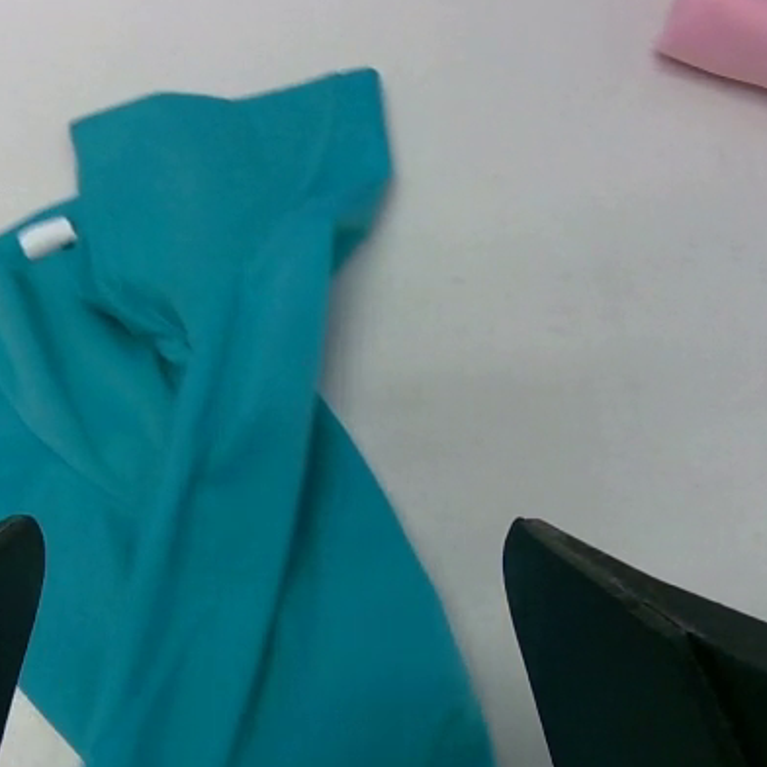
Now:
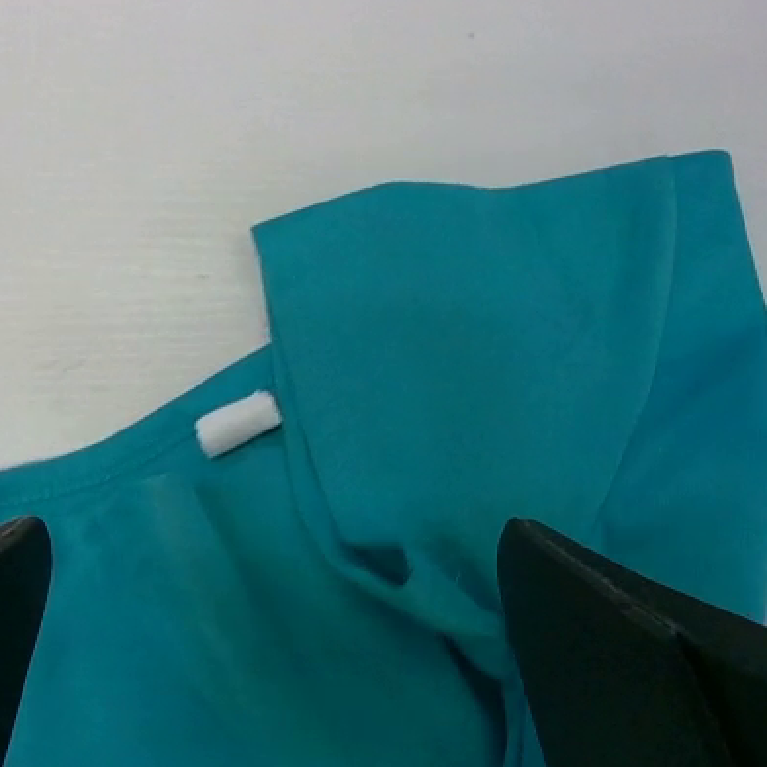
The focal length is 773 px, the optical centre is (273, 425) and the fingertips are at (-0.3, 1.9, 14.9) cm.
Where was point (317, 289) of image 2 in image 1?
[111, 161]
